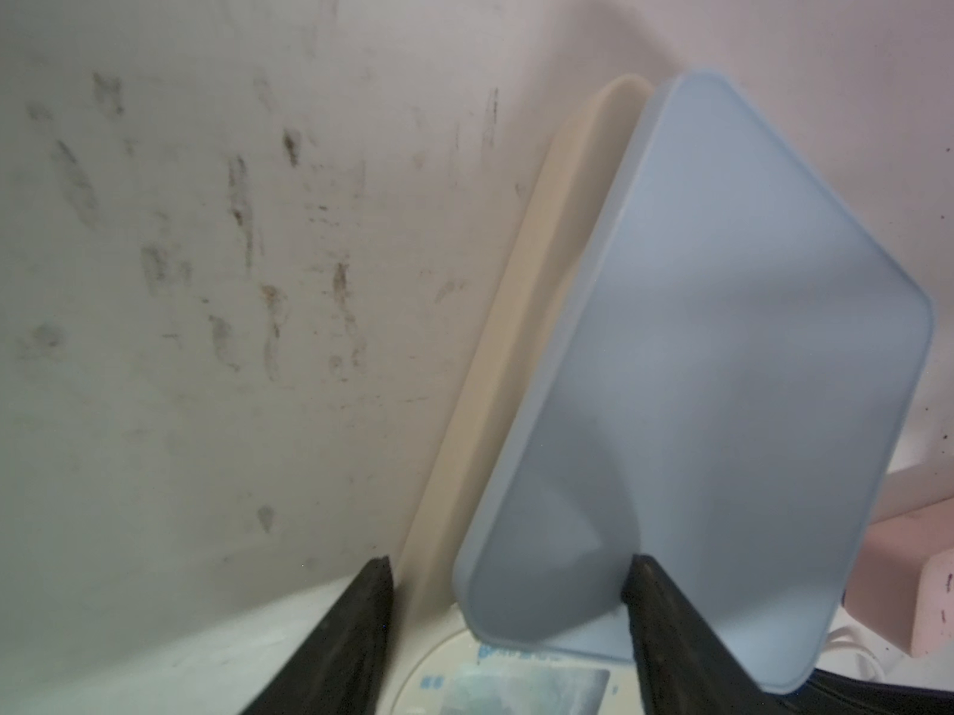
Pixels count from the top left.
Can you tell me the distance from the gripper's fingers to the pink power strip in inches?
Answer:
Around 7.3 inches.
